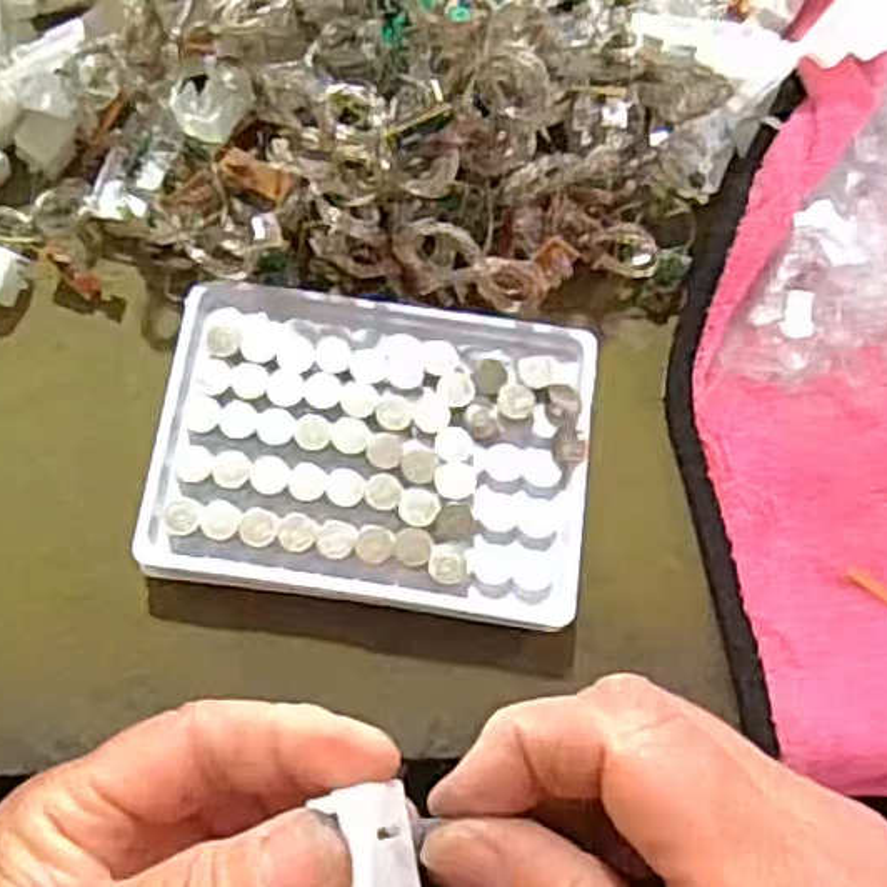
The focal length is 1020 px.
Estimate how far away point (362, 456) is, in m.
0.30
